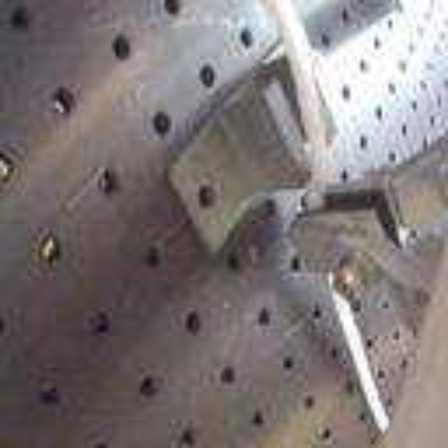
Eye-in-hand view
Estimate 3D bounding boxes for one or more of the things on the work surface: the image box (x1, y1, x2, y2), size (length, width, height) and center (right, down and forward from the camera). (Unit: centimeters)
- metal bracket: [168, 60, 312, 252]; [5.3, 2.8, 3.0]; [1.1, -1.9, 12.9] cm

